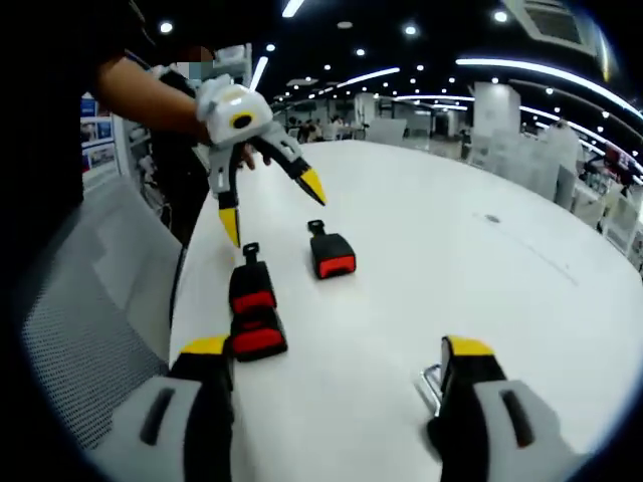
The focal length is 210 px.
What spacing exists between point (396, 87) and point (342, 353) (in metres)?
6.702

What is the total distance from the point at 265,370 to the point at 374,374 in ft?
0.310

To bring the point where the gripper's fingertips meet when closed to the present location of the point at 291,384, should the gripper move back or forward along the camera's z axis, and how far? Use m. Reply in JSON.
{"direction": "forward", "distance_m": 0.024}

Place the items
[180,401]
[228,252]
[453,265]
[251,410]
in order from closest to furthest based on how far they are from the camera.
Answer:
[180,401] → [251,410] → [453,265] → [228,252]

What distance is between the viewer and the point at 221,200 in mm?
235

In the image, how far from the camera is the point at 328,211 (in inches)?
16.99

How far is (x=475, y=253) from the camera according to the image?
0.914 feet

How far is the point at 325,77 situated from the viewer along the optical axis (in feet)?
14.885

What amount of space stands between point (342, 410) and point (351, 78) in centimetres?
663.0

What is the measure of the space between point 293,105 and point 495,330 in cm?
688.3

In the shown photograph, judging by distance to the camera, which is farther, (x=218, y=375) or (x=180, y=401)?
(x=218, y=375)

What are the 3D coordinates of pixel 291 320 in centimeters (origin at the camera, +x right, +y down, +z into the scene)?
(-3.7, 7.6, 20.9)

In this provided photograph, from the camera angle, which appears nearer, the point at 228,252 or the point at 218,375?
the point at 218,375

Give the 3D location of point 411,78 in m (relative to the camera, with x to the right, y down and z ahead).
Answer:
(2.309, -4.676, 4.162)

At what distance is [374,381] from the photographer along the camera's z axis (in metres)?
0.148

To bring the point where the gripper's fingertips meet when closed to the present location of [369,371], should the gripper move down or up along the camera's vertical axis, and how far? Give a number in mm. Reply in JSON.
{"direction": "down", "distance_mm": 43}

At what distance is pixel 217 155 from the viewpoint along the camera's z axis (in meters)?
0.227

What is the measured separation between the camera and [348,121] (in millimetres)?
5401

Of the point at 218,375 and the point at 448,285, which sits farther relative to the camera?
the point at 448,285

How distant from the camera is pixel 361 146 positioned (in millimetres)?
1340

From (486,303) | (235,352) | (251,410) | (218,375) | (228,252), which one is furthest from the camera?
(228,252)

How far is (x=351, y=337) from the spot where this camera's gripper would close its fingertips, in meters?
0.069

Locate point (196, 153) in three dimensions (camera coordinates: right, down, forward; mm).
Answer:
(-683, -490, 870)

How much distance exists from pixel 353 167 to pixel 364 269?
1.978ft

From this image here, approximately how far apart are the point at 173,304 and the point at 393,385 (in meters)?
0.296

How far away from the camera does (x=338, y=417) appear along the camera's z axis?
124mm

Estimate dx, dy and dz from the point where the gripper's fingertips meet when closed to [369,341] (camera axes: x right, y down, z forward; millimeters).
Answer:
(34, 26, 57)
